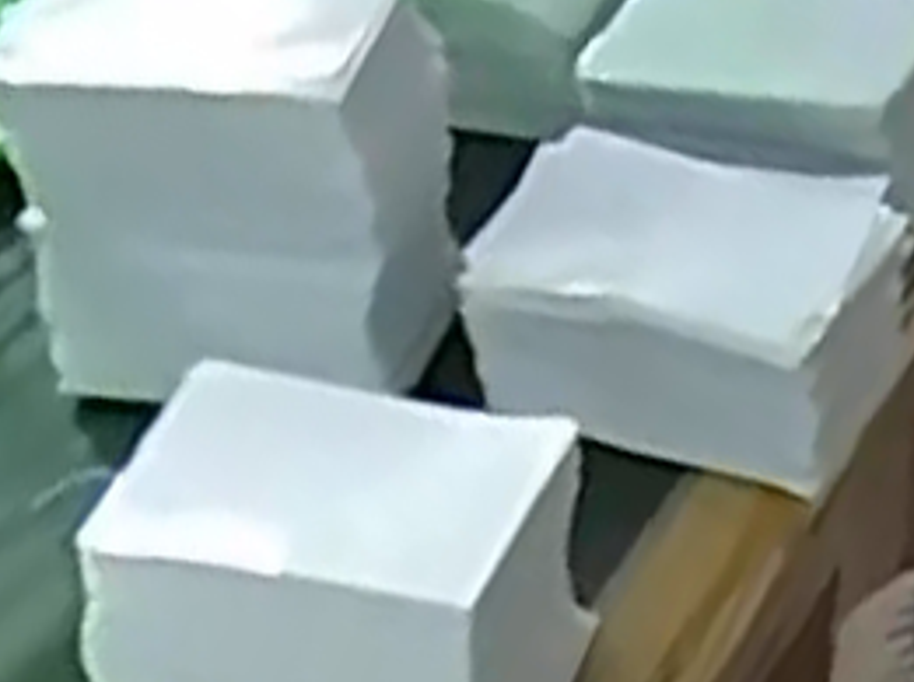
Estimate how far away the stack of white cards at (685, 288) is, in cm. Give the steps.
Endpoints: (461, 268), (903, 349)
True size ≈ 10.6 cm
Apparent size = √((903 − 461)² + (349 − 268)²) = 449 px
Focal length ≈ 2330 px
Depth = focal length × true size / apparent size = 2330 × 10.6 / 449 = 55.0 cm
